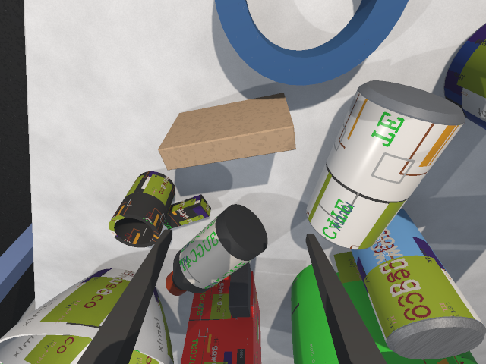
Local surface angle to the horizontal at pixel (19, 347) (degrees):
69
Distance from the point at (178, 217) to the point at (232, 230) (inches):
3
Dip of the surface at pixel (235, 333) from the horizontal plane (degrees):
90
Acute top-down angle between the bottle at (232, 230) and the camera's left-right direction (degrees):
50
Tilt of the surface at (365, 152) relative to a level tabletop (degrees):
47
